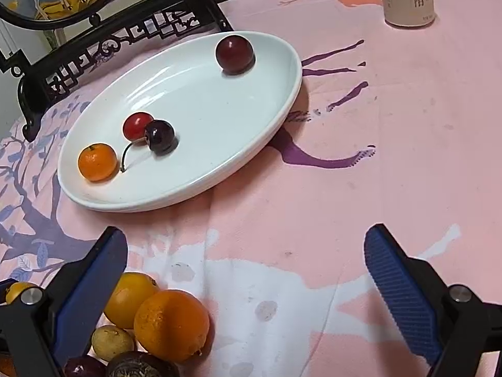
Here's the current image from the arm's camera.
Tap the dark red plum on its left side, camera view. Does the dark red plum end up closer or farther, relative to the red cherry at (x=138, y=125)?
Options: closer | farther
farther
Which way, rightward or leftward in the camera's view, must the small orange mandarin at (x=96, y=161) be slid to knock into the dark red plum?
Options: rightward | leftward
rightward
